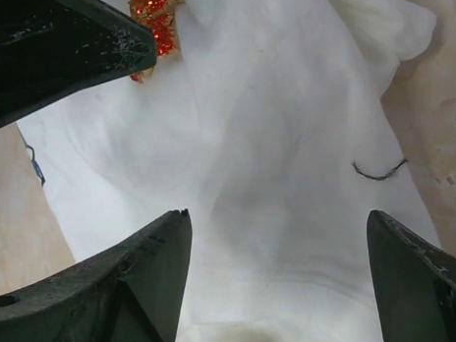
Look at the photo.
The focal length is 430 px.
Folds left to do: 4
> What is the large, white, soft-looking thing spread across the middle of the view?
A white cloth
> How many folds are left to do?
4 folds
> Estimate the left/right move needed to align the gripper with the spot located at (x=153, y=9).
53 mm left.
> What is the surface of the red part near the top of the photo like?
Glittery and sparkly
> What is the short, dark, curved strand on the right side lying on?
It is lying on the white cloth.
